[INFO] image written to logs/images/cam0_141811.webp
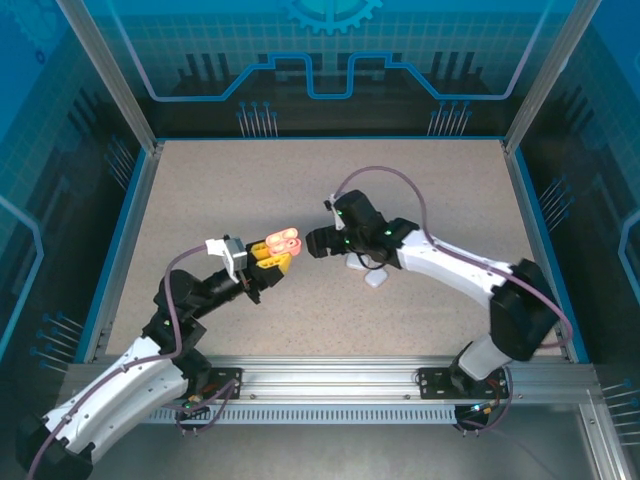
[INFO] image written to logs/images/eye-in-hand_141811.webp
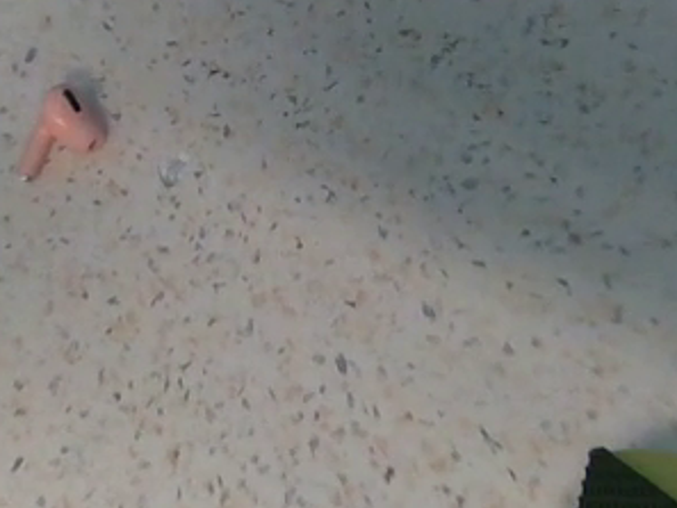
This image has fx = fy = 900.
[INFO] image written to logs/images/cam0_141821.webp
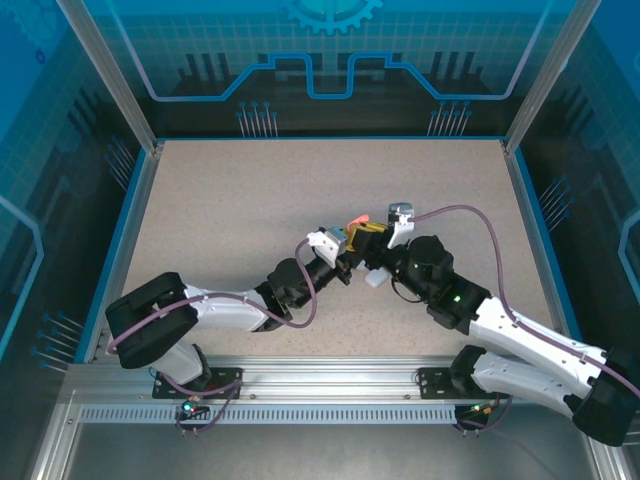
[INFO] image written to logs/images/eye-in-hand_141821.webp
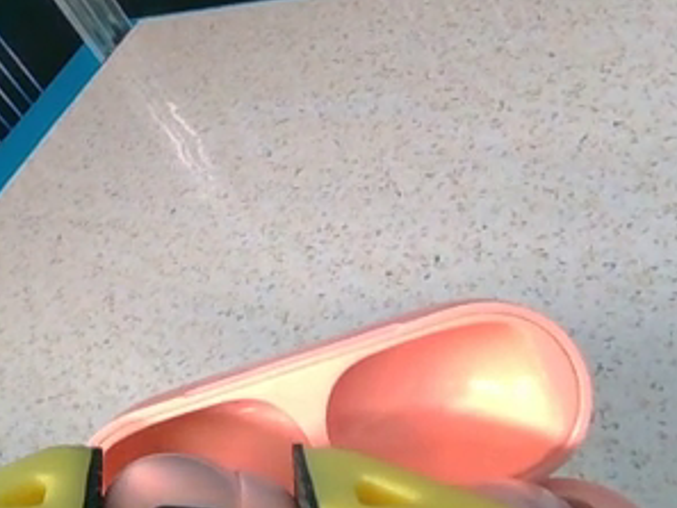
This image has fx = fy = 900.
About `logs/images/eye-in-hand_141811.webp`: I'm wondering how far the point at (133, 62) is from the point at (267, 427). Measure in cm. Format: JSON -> {"answer_cm": 11}
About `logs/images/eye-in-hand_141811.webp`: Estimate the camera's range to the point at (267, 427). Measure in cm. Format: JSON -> {"answer_cm": 24}
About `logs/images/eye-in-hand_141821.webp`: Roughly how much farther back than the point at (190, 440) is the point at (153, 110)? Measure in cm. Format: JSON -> {"answer_cm": 62}
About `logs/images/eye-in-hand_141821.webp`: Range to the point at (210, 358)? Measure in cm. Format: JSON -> {"answer_cm": 50}
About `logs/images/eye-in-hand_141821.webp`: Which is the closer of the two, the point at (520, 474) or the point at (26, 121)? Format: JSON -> {"answer": "point at (520, 474)"}
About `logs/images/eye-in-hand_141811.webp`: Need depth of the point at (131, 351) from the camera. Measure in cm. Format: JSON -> {"answer_cm": 25}
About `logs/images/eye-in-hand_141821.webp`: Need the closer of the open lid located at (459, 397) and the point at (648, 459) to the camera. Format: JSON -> {"answer": "open lid located at (459, 397)"}
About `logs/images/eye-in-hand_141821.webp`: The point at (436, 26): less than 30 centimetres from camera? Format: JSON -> {"answer": false}
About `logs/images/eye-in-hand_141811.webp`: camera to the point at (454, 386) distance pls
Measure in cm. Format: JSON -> {"answer_cm": 24}
